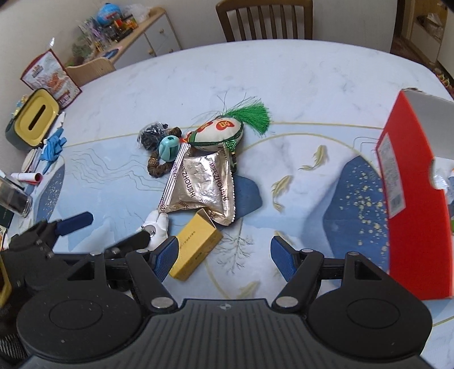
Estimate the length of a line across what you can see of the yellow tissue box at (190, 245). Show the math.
Physical size ≈ 4.0 cm
Edges: (177, 234), (205, 257)
Size in pixels = √((205 - 177)² + (257 - 234)²) = 36 px
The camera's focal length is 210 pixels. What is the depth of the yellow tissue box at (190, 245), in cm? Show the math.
Depth = focal length · physical size / size in pixels = 210 · 4.0 / 36 = 23.3 cm
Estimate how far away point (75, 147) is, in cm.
41.6
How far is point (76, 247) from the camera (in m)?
0.28
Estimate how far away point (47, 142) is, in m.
0.42
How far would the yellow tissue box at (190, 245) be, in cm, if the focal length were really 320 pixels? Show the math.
Depth = focal length · physical size / size in pixels = 320 · 4.0 / 36 = 35.6 cm
